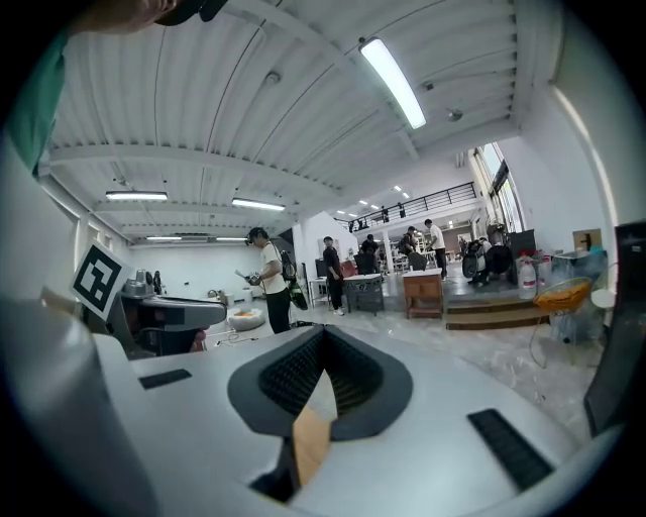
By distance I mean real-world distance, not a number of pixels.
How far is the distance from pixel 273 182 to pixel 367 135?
209.8 centimetres

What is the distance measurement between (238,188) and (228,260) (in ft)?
13.446

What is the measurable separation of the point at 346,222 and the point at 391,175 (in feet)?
13.941

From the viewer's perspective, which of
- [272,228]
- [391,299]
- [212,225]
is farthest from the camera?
[272,228]

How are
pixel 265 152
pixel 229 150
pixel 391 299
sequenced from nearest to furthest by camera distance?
pixel 229 150
pixel 265 152
pixel 391 299

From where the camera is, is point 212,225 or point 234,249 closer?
point 212,225

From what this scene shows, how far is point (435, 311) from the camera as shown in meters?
2.206

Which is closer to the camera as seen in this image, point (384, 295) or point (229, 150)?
point (229, 150)

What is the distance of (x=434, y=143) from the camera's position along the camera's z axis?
210.8 centimetres

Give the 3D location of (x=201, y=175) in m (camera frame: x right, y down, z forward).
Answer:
(-2.306, -1.383, 2.159)

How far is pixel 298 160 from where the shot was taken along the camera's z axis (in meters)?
2.478

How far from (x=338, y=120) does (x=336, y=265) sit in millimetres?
2813

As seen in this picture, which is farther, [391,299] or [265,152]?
[391,299]

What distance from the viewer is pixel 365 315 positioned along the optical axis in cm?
305.0

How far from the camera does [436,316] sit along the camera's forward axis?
219.1cm

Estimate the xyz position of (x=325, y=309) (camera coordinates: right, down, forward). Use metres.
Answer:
(-0.033, 1.581, 3.906)

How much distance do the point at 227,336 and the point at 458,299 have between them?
174.84 inches

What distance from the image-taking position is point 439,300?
2169 mm

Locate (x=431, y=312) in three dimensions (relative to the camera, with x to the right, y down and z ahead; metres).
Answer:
(1.828, 1.087, 2.245)

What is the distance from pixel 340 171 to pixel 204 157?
8.247 ft

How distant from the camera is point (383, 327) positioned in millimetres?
2318

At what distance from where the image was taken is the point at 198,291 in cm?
494.7

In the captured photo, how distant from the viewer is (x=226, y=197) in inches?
125.95
